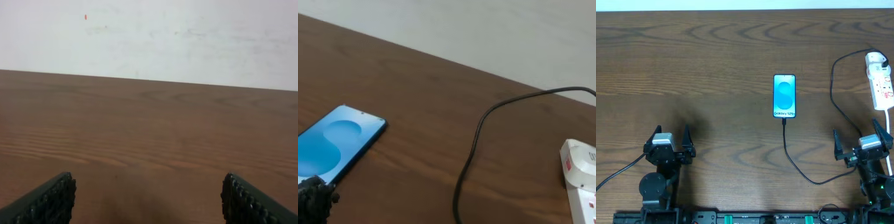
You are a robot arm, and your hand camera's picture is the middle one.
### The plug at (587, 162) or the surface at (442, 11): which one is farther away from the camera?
the surface at (442, 11)

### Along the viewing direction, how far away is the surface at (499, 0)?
21.4 inches

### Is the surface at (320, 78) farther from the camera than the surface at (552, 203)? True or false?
true

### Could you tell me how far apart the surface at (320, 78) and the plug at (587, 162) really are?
15.7 inches

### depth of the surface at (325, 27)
24.5 inches

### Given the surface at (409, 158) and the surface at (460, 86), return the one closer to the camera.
the surface at (409, 158)

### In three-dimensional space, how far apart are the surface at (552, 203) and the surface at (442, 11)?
16.6 inches

